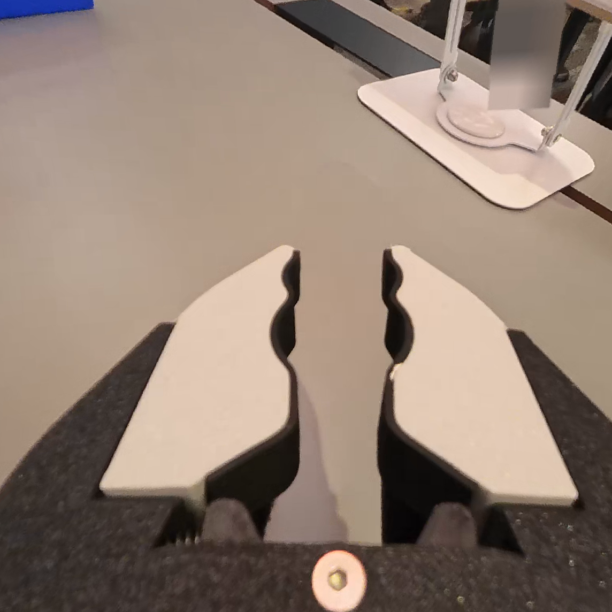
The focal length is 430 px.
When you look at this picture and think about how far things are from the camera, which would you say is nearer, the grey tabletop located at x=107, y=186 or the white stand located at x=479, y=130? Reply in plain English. Looks like the grey tabletop.
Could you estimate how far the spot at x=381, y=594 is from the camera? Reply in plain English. I'd estimate 4.9 cm.
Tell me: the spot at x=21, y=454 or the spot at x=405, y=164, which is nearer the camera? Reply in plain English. It's the spot at x=21, y=454.
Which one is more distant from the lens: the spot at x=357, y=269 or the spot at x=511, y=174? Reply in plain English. The spot at x=511, y=174, I'd say.
